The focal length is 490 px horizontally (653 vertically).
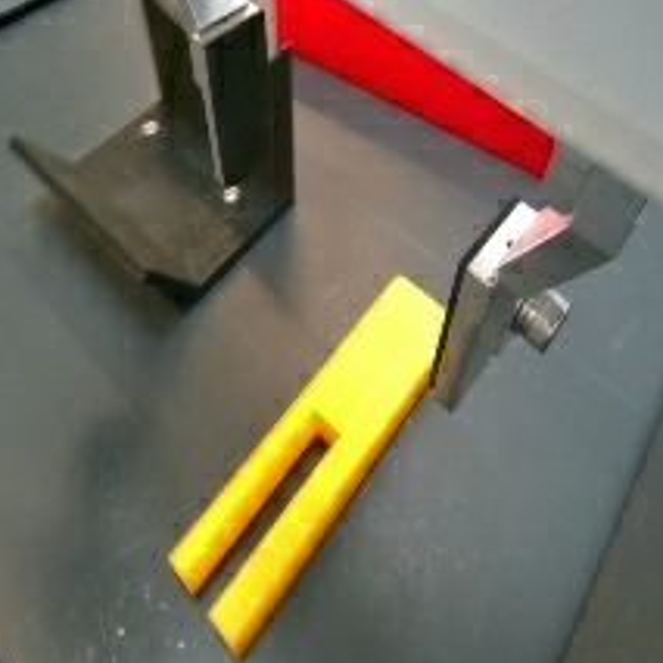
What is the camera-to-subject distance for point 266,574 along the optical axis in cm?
18.0

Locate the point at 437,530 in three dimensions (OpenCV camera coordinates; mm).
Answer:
(45, 64, 206)

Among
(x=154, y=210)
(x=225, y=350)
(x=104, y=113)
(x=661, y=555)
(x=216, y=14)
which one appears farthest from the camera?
(x=104, y=113)

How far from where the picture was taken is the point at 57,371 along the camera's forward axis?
0.24 metres

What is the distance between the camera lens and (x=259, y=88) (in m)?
0.15

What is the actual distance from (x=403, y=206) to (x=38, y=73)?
286 mm

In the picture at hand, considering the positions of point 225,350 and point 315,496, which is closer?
point 315,496

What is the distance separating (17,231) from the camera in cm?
28.2

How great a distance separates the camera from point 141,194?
0.29m

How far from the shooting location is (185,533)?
0.662 feet

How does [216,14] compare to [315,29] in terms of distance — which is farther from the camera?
[315,29]

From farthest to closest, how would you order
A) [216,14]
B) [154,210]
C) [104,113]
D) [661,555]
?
[104,113] → [154,210] → [661,555] → [216,14]

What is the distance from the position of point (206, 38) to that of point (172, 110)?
212 millimetres

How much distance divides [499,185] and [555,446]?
0.456 ft

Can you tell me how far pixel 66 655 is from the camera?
0.18 m

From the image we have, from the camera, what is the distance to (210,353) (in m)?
0.24

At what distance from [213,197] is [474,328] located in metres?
0.21

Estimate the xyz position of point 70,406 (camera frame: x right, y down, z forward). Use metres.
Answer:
(-0.126, 0.027, 0.229)

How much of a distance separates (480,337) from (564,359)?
0.506ft

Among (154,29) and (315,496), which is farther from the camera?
(154,29)

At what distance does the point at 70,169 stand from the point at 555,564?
299 millimetres

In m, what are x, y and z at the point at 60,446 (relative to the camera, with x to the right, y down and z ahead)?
(-0.126, 0.040, 0.218)

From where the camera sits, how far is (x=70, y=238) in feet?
0.92
